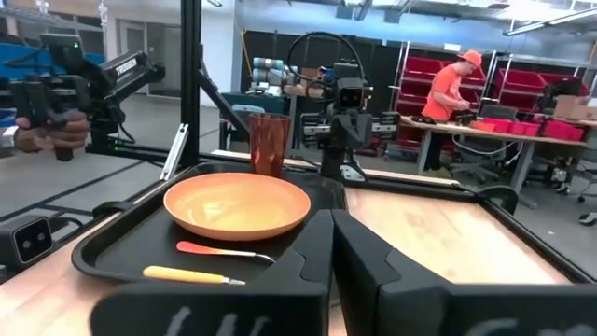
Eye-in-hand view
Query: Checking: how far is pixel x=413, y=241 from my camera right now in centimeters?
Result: In camera coordinates, pixel x=413, y=241 has a depth of 51.8 centimetres.
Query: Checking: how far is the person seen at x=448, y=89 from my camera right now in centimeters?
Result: In camera coordinates, the person seen at x=448, y=89 has a depth of 322.3 centimetres.
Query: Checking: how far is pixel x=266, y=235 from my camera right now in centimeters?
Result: In camera coordinates, pixel x=266, y=235 has a depth of 43.7 centimetres.
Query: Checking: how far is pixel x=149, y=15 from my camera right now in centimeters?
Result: In camera coordinates, pixel x=149, y=15 has a depth of 461.1 centimetres.
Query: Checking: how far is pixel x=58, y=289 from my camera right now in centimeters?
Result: In camera coordinates, pixel x=58, y=289 has a depth of 32.7 centimetres.
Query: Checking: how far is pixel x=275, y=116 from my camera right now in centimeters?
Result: In camera coordinates, pixel x=275, y=116 has a depth of 65.1 centimetres.
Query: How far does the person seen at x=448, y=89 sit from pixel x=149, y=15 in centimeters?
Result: The segment joining pixel x=149, y=15 and the person seen at x=448, y=89 has a length of 436.8 centimetres.
